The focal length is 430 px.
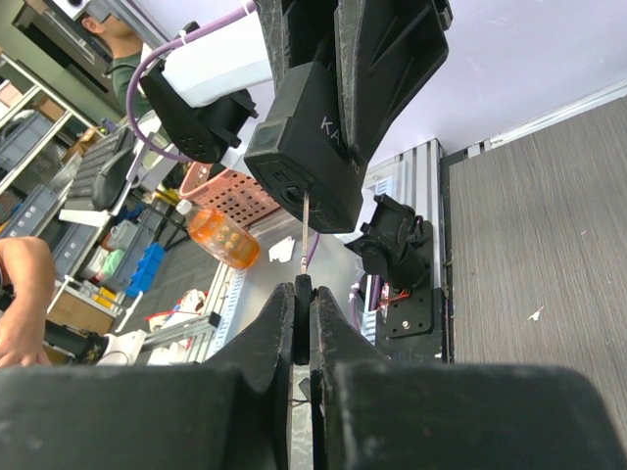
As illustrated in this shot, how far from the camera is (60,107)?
3.90 metres

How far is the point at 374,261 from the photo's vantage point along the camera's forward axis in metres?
0.56

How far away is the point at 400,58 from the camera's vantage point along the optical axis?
18.6cm

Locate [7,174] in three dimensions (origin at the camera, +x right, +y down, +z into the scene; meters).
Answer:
(-2.435, -0.479, 3.329)

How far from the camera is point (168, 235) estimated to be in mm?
3926

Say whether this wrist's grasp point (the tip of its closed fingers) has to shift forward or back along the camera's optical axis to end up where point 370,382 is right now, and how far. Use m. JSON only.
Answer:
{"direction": "back", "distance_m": 0.116}

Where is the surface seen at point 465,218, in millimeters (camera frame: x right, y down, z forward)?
(233, -24, 649)

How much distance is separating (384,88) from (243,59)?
236 mm

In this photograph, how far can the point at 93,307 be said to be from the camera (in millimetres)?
3421

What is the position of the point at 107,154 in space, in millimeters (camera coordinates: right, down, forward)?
(-339, -133, 693)

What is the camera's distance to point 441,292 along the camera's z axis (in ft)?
1.95

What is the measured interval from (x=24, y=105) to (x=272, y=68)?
431.8cm

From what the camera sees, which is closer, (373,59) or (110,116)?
(373,59)

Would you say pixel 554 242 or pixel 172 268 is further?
pixel 172 268

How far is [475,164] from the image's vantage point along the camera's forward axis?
2.318 ft

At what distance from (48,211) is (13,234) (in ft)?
1.18

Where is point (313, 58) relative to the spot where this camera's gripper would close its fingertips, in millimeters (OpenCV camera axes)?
(4, -99, 41)

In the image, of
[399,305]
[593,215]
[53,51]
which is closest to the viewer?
[593,215]

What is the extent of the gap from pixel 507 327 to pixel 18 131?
163.99 inches

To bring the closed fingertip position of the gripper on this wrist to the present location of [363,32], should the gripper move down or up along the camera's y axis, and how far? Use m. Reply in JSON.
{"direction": "up", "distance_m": 0.097}

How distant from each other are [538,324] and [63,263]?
3711 mm

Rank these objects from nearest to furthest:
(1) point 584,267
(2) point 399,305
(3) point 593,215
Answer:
(1) point 584,267 → (3) point 593,215 → (2) point 399,305

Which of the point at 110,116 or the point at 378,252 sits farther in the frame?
the point at 110,116

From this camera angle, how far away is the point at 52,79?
156.73 inches

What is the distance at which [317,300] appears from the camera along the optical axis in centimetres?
12.1

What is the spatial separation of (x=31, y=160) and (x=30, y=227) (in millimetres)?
633

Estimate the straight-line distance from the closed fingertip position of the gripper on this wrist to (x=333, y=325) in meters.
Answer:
0.05
